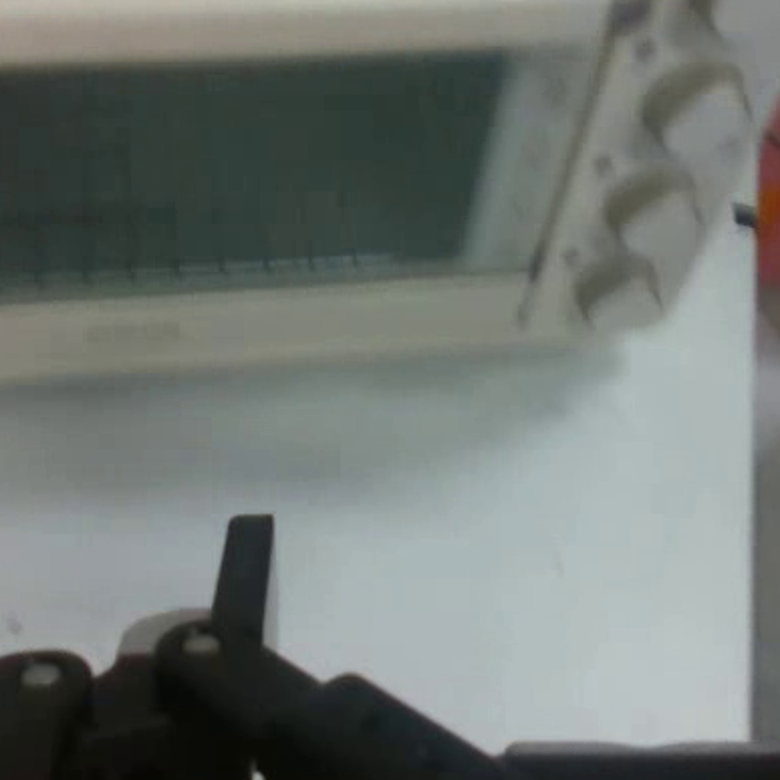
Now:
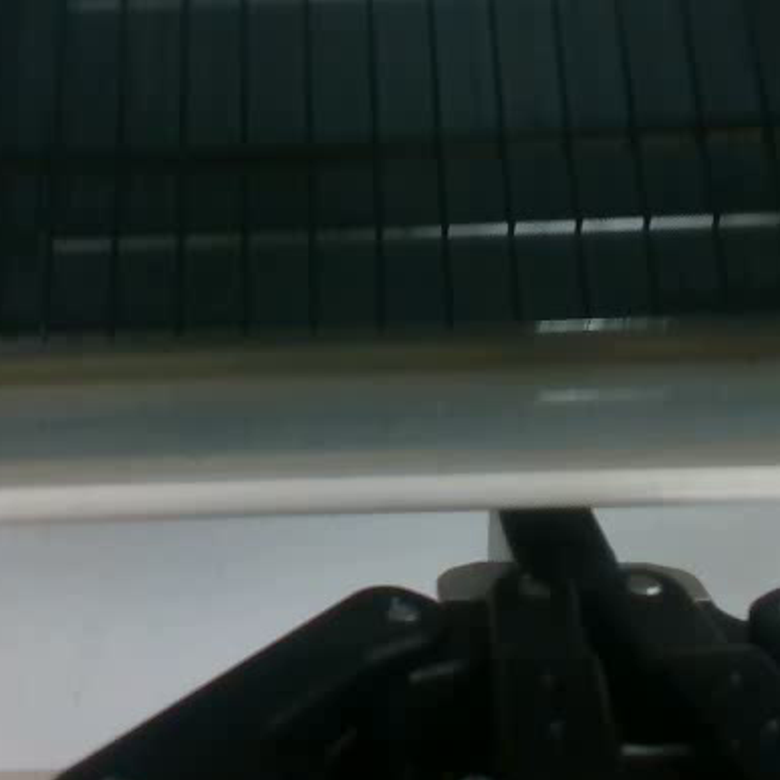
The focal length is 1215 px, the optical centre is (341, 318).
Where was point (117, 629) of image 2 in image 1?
out of view
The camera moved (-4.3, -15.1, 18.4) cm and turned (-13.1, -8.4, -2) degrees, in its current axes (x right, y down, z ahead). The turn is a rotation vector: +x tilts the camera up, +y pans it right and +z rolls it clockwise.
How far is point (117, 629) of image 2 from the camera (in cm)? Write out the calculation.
Match in image 1: out of view, so can't triangulate
Estimated depth: about 42.0 cm
